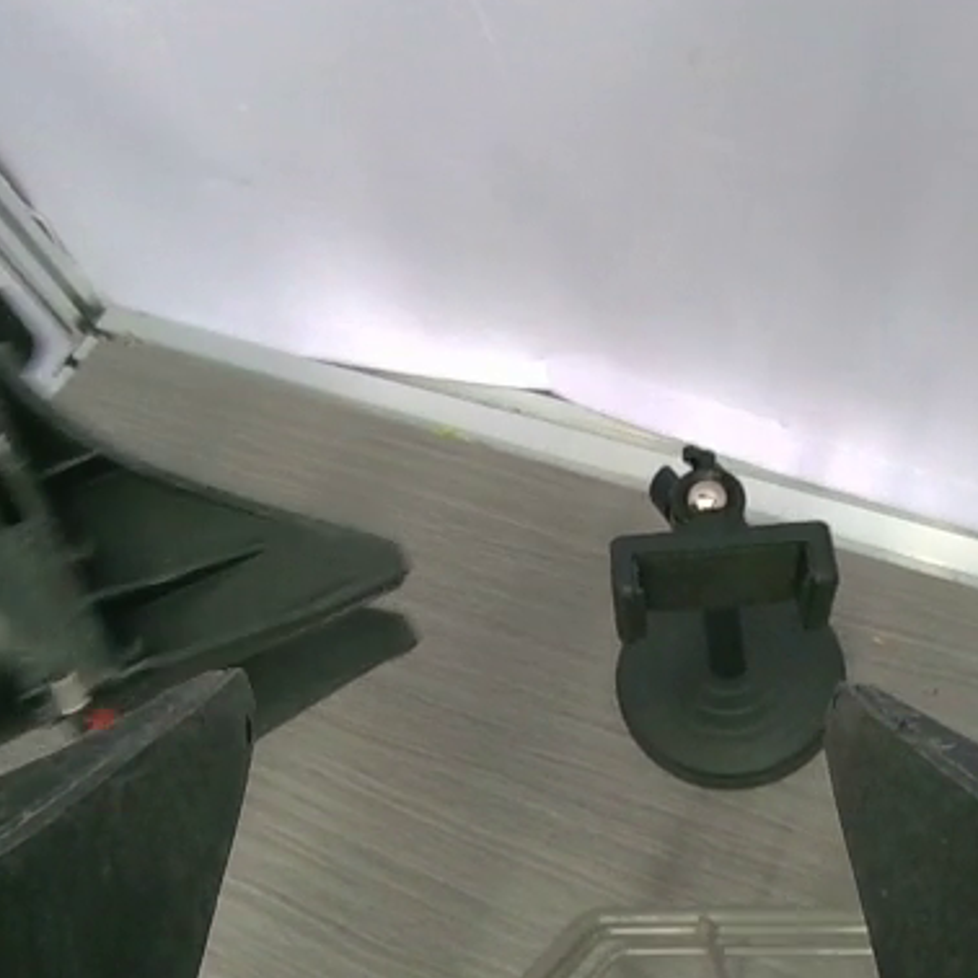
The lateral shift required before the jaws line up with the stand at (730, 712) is 87 millimeters right.
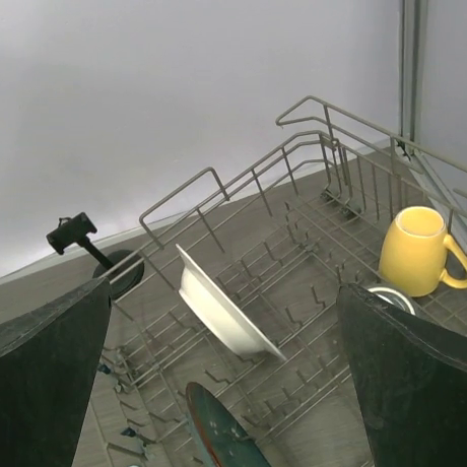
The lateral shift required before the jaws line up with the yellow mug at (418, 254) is 232 millimeters right.
